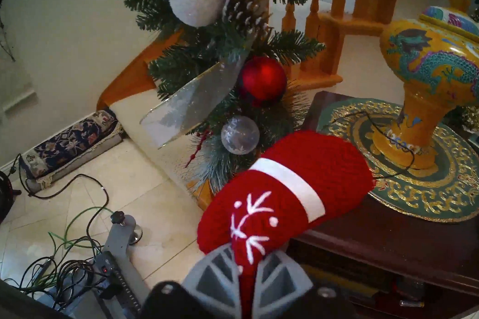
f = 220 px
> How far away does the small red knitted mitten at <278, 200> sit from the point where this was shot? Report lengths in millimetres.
About 93 millimetres.
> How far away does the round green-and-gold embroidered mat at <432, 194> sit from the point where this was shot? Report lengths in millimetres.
About 232 millimetres.
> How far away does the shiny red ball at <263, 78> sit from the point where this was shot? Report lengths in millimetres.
About 324 millimetres.
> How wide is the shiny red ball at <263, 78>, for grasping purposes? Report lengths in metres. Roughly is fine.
About 0.08 metres, judging by the image.
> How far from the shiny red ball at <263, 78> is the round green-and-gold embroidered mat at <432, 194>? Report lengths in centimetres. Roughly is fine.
Just about 27 centimetres.
